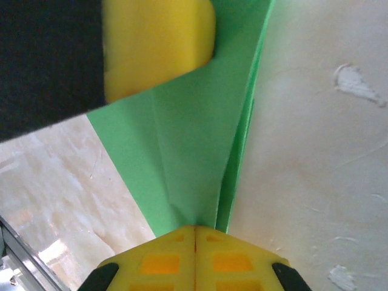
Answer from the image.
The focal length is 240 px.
Estimate the real-world distance between the creased paper at (188, 158) and point (25, 254). Round it.
25 centimetres
Which object lies further away from the lens, point (254, 171) or point (25, 254)?
point (25, 254)
Looking from the camera, how much further away is the creased paper at (188, 158) than point (284, 271)? Round it.
3 centimetres
Let me know the depth of point (252, 199). Round it.
8 centimetres
More than 4 centimetres between the camera and point (319, 171)? Write 1 for yes and 0 for no.
1
How far does point (15, 97) lie from the point of view of this shot? Round it.
4 centimetres
